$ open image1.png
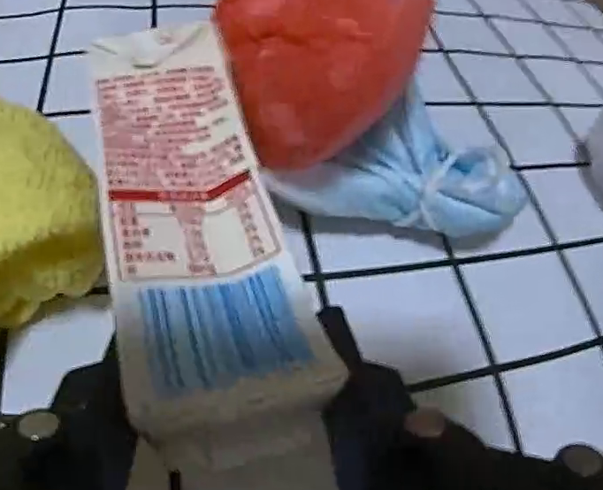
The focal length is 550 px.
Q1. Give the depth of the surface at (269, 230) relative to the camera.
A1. About 11.1 cm

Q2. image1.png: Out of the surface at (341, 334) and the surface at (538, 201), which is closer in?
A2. The surface at (341, 334)

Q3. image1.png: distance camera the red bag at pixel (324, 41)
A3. About 12.5 cm

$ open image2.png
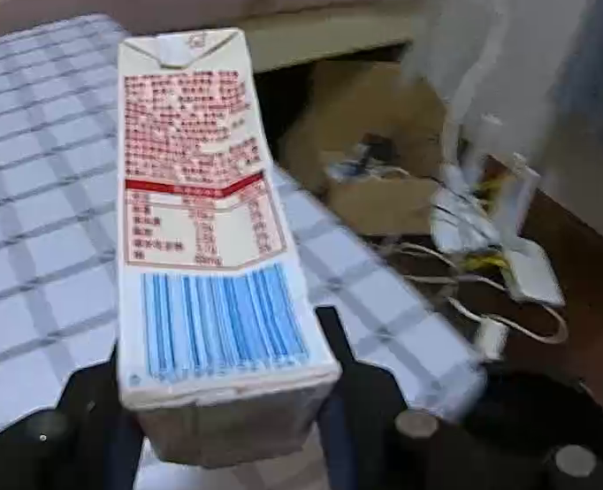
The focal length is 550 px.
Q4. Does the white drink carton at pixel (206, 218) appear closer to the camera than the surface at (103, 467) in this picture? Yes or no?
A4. No

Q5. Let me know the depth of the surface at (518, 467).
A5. About 7.6 cm

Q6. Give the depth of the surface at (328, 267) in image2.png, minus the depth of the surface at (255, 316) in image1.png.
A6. 18.8 cm

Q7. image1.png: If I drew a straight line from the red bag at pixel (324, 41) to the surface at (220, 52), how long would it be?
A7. About 2.9 cm

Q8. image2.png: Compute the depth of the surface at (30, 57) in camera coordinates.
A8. About 44.5 cm

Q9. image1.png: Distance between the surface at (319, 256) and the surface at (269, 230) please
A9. About 5.6 cm

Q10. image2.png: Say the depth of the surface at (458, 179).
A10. About 109.2 cm

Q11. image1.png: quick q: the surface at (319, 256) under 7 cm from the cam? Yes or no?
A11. No

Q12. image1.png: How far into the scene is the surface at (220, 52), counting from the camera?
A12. About 13.5 cm

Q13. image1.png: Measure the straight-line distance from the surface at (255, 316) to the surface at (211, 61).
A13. About 7.1 cm

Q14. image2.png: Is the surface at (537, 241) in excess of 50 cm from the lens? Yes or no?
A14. Yes

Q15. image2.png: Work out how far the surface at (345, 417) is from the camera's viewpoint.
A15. About 8.6 cm

